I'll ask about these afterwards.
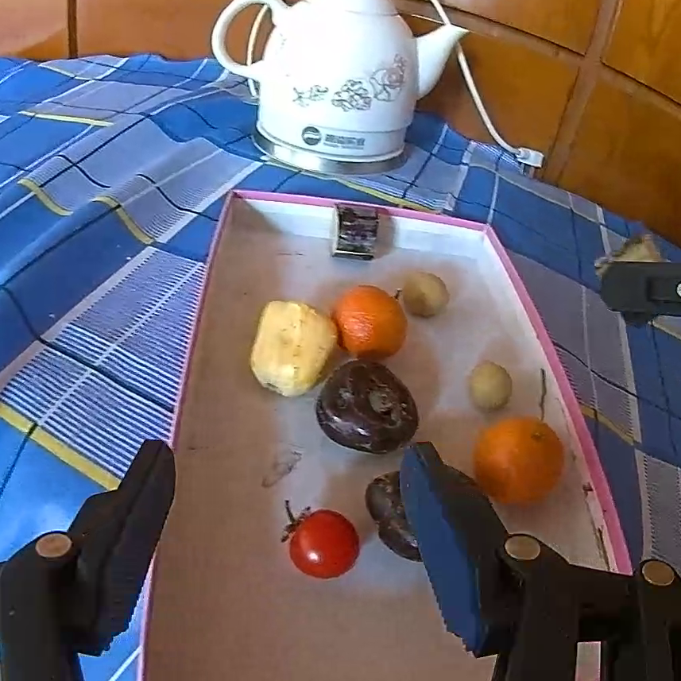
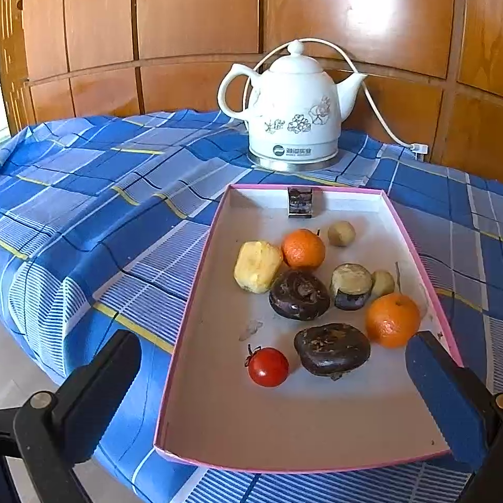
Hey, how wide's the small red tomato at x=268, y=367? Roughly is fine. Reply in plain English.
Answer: Something like 3 centimetres.
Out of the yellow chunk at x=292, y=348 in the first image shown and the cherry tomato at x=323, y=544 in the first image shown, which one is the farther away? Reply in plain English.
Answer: That would be the yellow chunk.
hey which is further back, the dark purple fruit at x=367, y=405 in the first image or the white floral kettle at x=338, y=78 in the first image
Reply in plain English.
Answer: The white floral kettle is farther.
